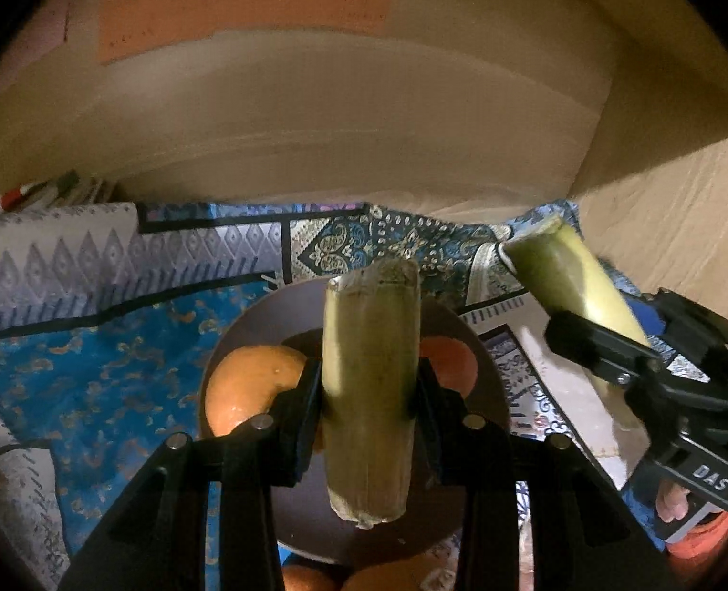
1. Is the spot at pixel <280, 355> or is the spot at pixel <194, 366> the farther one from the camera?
The spot at pixel <194, 366>
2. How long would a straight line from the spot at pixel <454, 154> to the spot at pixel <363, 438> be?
9.8 inches
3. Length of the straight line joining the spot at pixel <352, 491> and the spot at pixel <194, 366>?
5.7 inches
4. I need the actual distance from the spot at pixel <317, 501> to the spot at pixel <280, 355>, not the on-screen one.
3.3 inches
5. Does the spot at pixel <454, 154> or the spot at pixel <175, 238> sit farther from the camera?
The spot at pixel <454, 154>
